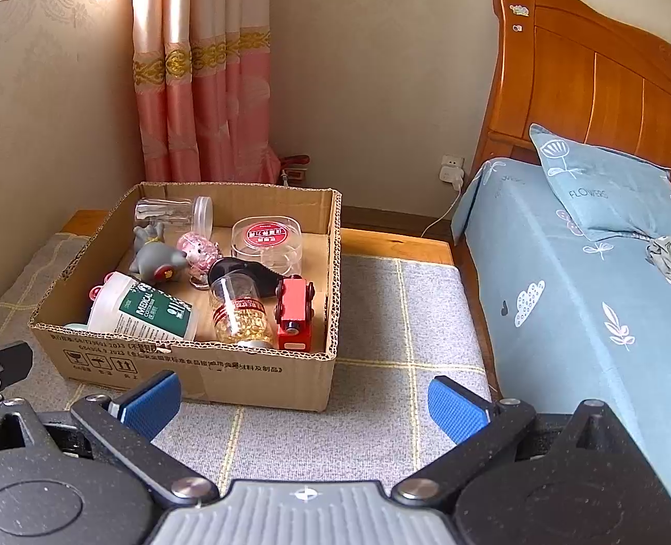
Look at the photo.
Is it more than 100 cm from the camera to the blue-sheeted bed near [603, 345]? Reply YES or NO.

NO

the depth at the pillow near [598, 185]? Reply in plain English.

It's about 91.8 cm away.

Let me know the depth of the grey checked woven mat near [371, 427]. Reply in plain English.

It's roughly 30.0 cm from the lens.

Which one is deeper in the image, the bottle near [141, 313] or the spot at pixel [116, 219]? Reply in plain English.

The spot at pixel [116, 219] is farther.

Range to the spot at pixel [375, 134]? Reply in plain English.

It's roughly 131.9 cm from the lens.

